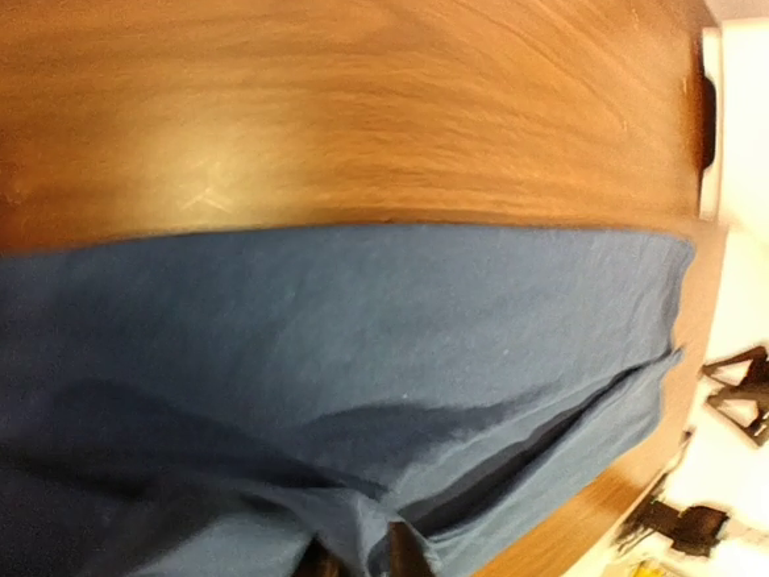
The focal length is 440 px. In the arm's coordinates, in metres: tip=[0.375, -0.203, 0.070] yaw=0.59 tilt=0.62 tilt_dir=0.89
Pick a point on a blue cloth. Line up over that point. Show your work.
Blue cloth: pixel (323, 378)
Going straight down, the gripper lands at: (261, 433)
Gap right in the image ≈ 0.025 m
Gap up in the image ≈ 0.014 m
Image right, in the arm's axes = (cos(yaw), sin(yaw)) = (cos(0.59), sin(0.59)) = (0.831, 0.556)
Image up, in the arm's axes = (-sin(yaw), cos(yaw)) = (-0.556, 0.831)
Move = gap right * image right + gap up * image up = 0.025 * (0.831, 0.556) + 0.014 * (-0.556, 0.831) = (0.013, 0.026) m
New position = tip + move = (0.375, -0.203) + (0.013, 0.026) = (0.388, -0.177) m
Distance to move = sqrt(0.013^2 + 0.026^2) = 0.029 m
Lined up before the move (within 0.02 m)? 0.029 >= 0.02, so no
